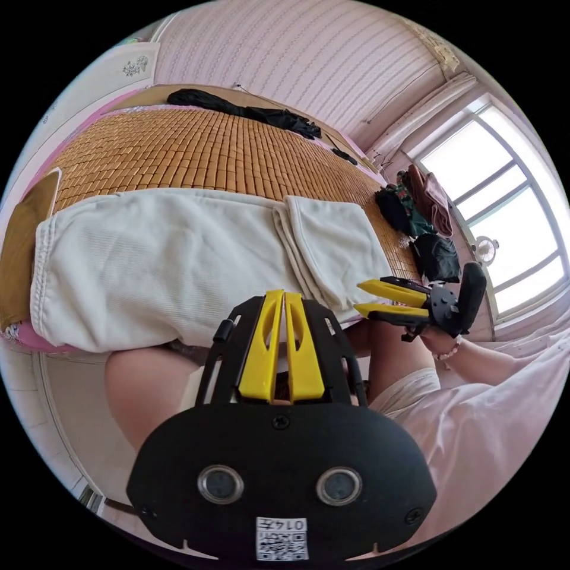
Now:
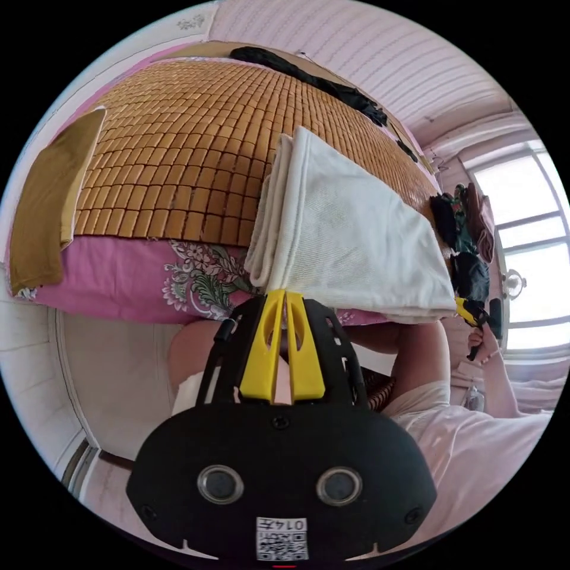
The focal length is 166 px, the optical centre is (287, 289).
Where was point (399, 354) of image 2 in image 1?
[372, 354]
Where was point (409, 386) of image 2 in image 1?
[387, 387]
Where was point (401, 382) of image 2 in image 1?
[377, 384]
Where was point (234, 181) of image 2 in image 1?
hidden
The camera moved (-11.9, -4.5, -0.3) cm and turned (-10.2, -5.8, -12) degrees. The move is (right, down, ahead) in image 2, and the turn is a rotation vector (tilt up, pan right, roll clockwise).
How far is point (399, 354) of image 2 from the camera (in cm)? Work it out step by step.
In image 1: (372, 354)
Lens distortion: too large to triangulate
Depth ≈ 51.3 cm
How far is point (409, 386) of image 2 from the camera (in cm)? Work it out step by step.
In image 1: (387, 387)
Lens distortion: too large to triangulate
Depth ≈ 36.3 cm
